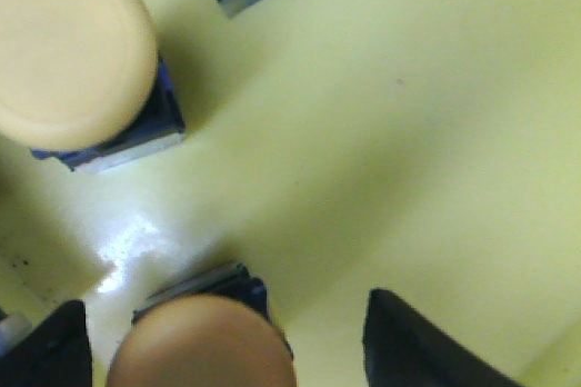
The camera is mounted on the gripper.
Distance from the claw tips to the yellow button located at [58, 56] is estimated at 3 inches.
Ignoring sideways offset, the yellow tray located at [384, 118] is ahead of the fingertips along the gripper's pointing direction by 3 inches.
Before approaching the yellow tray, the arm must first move 2 inches right and 1 inch up.
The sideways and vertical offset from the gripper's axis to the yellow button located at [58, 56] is 1 inch left and 2 inches up.
